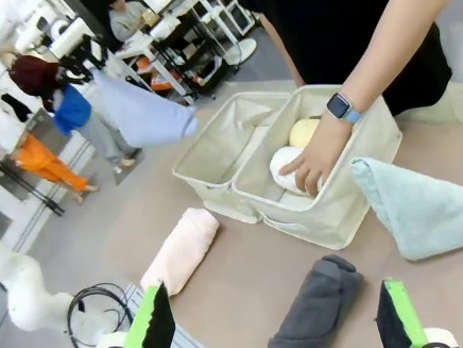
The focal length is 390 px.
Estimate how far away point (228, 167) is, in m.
1.00
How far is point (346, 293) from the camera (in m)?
0.57
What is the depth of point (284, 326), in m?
0.57
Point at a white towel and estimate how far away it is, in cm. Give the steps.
Pixel: (183, 251)
Edges: (163, 242), (198, 264)
Span in pixels = √((198 − 163)² + (264 − 242)²) = 41 px
Actual span ≈ 9.1 cm
Depth = focal length × actual span / span in pixels = 390 × 9.1 / 41 = 86.6 cm
